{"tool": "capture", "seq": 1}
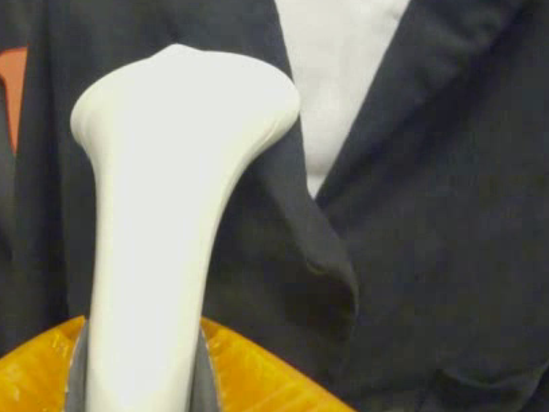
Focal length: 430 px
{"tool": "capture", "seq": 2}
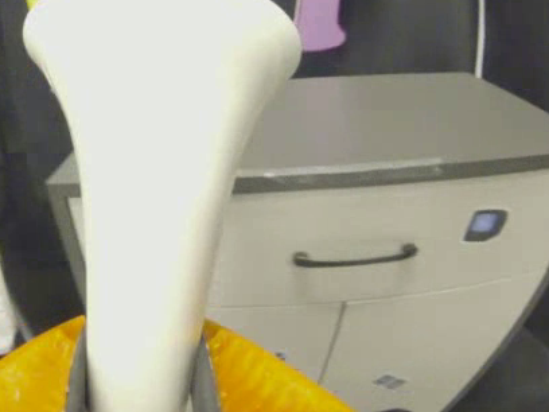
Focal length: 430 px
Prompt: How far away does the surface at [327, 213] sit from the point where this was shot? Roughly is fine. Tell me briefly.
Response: Somewhere near 38 centimetres.

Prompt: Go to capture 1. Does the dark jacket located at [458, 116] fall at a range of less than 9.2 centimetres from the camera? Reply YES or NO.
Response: NO

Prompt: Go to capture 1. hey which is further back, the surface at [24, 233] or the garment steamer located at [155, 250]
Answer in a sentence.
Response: The surface at [24, 233] is farther.

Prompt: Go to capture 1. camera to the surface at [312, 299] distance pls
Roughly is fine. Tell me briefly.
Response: Close to 23 centimetres.

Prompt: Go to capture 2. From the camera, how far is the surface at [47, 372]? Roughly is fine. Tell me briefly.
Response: About 10 centimetres from the camera.

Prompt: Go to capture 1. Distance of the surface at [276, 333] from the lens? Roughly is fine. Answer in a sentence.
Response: It's about 24 centimetres away.

